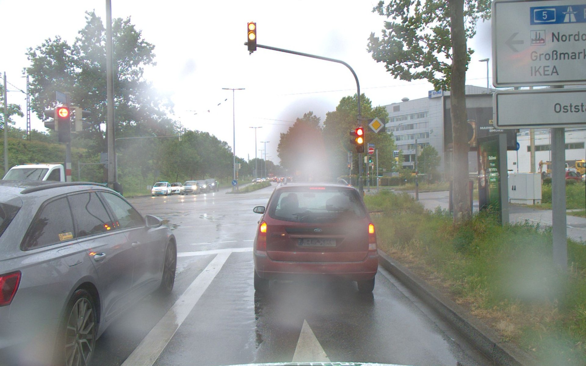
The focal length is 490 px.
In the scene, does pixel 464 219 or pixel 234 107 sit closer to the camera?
pixel 464 219

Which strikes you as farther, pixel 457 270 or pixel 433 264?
pixel 433 264

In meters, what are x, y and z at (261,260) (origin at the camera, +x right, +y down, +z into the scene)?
(-0.45, 0.94, 6.08)

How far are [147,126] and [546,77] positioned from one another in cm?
5751

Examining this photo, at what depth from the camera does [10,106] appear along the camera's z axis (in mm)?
45540

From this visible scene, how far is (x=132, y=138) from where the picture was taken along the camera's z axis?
5753cm

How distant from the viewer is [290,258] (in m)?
6.06

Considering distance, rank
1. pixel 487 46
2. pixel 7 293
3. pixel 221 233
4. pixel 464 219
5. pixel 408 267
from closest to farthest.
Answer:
pixel 7 293, pixel 221 233, pixel 487 46, pixel 408 267, pixel 464 219

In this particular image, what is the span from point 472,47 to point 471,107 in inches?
31.2

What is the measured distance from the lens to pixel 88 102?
5642cm

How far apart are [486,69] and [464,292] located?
119 inches

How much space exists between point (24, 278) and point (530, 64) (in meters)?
6.48

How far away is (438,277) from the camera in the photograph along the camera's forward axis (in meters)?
7.13

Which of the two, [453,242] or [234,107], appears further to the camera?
[234,107]

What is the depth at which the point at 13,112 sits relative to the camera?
148 feet

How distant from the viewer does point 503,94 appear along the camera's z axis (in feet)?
22.2

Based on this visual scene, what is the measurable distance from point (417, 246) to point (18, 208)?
7.42 meters

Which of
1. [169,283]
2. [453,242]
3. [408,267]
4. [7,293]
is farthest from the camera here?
[453,242]

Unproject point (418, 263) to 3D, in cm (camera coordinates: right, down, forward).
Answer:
(199, 131, 808)

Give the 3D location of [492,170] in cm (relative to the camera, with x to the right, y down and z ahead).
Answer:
(275, -13, 698)

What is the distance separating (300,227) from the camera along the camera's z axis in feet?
19.8

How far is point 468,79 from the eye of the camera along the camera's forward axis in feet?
23.0

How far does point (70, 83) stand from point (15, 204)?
2545 inches
